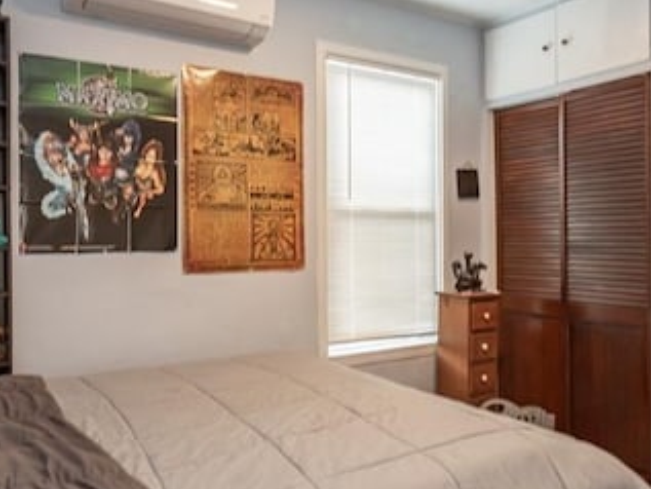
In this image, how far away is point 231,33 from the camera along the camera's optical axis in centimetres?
289

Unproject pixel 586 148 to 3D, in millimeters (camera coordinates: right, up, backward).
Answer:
(1428, 523, -3360)

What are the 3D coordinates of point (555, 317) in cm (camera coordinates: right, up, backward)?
(132, -42, -353)

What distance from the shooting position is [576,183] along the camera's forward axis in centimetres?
343

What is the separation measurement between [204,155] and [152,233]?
440mm

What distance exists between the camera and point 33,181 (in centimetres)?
257

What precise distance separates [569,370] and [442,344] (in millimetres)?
714

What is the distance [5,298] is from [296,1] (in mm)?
1980

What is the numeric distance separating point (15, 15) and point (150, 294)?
1.26 m

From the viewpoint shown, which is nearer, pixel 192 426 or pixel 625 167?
pixel 192 426

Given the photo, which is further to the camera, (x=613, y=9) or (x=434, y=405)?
(x=613, y=9)

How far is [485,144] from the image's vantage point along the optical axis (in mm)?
3955

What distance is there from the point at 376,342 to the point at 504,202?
121 centimetres

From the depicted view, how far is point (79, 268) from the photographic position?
2657 mm

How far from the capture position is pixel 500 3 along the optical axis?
3.55 metres

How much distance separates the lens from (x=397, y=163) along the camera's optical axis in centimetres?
366

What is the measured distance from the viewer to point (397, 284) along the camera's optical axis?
12.0ft

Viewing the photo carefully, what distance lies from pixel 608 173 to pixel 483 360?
47.8 inches

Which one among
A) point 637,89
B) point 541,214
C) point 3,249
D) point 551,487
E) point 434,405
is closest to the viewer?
point 551,487

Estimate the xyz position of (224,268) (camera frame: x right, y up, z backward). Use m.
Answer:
(-0.48, -0.11, -3.00)

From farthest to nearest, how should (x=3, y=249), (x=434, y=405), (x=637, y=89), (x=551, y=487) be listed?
(x=637, y=89)
(x=3, y=249)
(x=434, y=405)
(x=551, y=487)

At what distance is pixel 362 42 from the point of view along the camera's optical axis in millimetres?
3439

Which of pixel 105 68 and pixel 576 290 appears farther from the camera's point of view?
pixel 576 290
